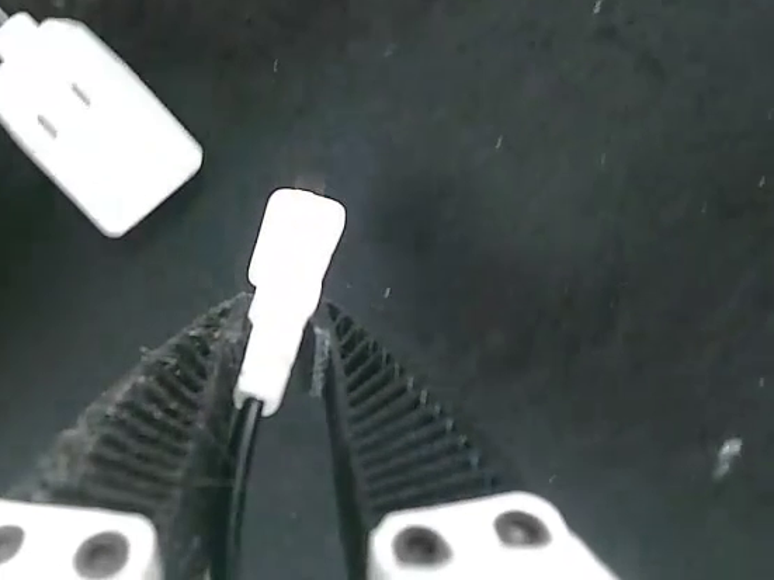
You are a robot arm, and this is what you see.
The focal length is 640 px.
Prompt: need width of the outlet socket
I need it in millimetres. Write numbers in words.
Response: thirty-three millimetres

Prompt: Give the true size of the outlet socket along its longest axis. I need it in millimetres. Write numbers in words.
Response: fifty-seven millimetres

Prompt: I want to know how far the outlet socket is from the camera. I need it in millimetres. Write numbers in words.
Response: one hundred fifty-five millimetres

